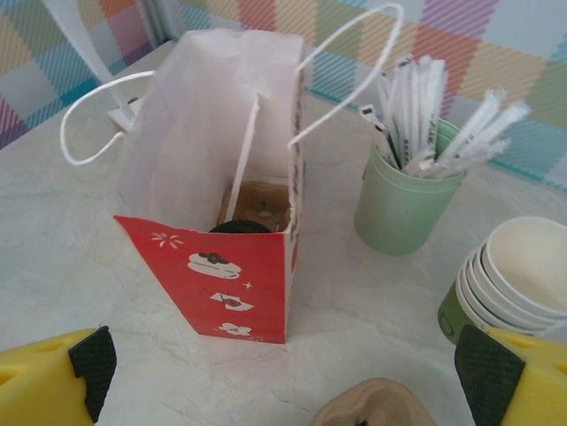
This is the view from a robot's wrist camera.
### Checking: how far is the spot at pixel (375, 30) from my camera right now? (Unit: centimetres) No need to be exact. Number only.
55

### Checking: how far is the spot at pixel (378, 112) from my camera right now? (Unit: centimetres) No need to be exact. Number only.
65

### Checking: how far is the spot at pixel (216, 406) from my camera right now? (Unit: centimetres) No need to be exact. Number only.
38

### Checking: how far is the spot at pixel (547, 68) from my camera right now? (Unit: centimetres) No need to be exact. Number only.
45

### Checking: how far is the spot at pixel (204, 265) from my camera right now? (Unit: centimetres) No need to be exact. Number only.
26

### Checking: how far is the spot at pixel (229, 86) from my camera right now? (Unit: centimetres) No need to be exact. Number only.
37

